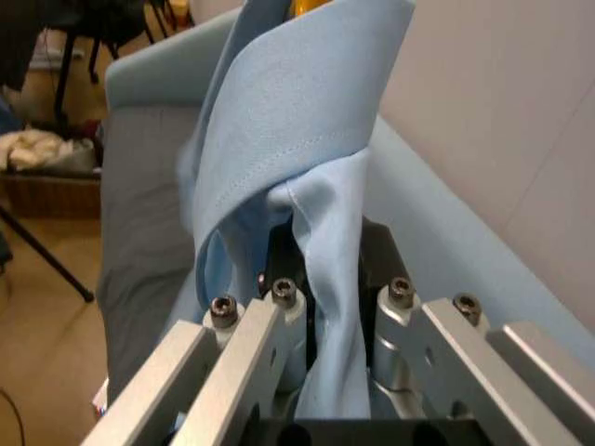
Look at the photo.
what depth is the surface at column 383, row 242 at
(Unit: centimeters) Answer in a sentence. Seen from the camera, the surface at column 383, row 242 lies at a depth of 11.9 centimeters.
